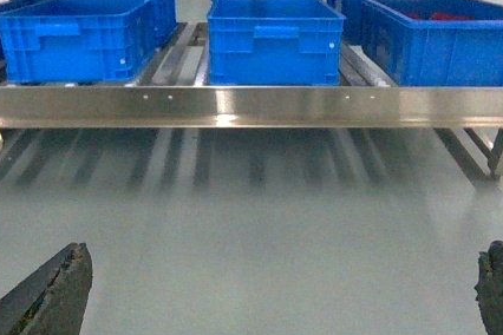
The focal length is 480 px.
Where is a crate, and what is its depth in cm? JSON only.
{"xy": [282, 41], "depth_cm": 109.6}
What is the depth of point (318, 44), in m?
1.100
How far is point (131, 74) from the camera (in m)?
1.210
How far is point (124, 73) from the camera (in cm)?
116.0
